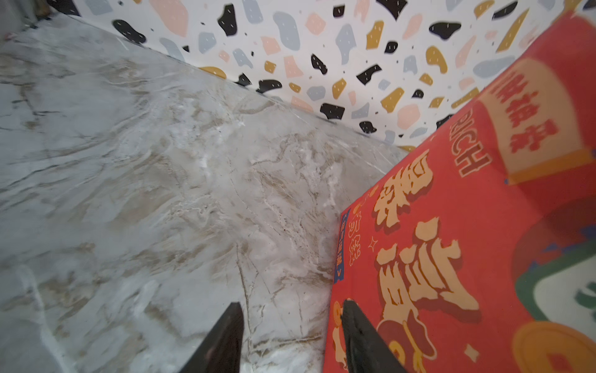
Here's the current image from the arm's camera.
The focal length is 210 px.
What's the z-distance of the spot at (171,256) from the camera?
[a] 0.221 m
[b] 0.416 m
[c] 0.783 m
[d] 0.117 m
=> a
Which is the more distant of the spot at (533,252) and the spot at (288,360)?
[a] the spot at (533,252)
[b] the spot at (288,360)
=> b
How far would I have to move to get from the spot at (533,252) to the spot at (171,256) in a straight line?
[a] 0.165 m
[b] 0.273 m
=> b
Now find how far the spot at (487,291) is from the spot at (306,102).
[a] 0.434 m
[b] 0.880 m
[c] 1.784 m
[d] 0.214 m
=> a
Need depth of the spot at (306,102) from the camera.
[a] 0.463 m
[b] 0.703 m
[c] 0.305 m
[d] 1.068 m
=> a
Identify the one closer to the camera: the spot at (328,201) or the spot at (487,291).
[a] the spot at (328,201)
[b] the spot at (487,291)
=> b
Range to the spot at (54,108)?
[a] 1.113 m
[b] 0.253 m
[c] 0.530 m
[d] 0.120 m
=> b
